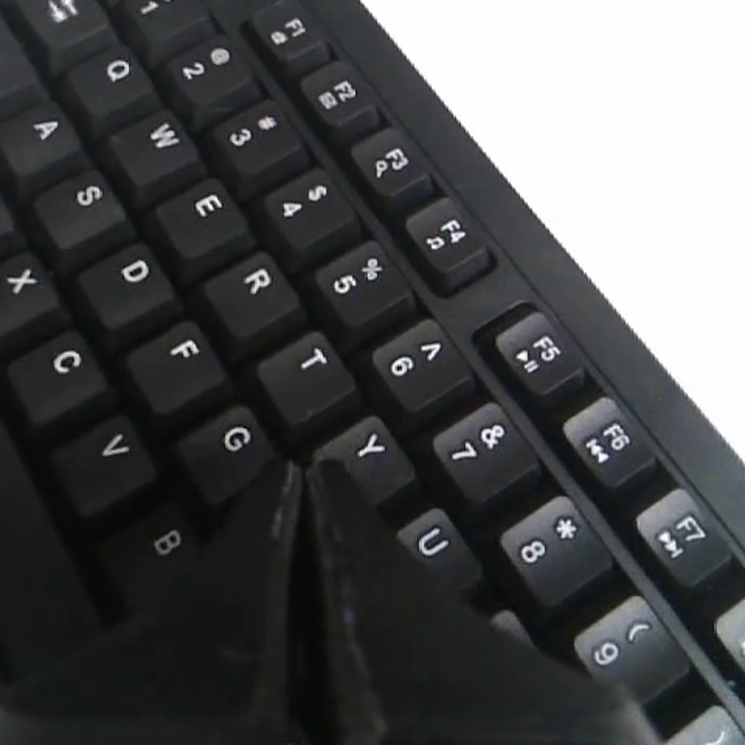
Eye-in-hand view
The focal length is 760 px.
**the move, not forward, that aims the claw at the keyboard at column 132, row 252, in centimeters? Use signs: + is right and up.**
[-3, 4]

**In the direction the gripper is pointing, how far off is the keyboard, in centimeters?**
4

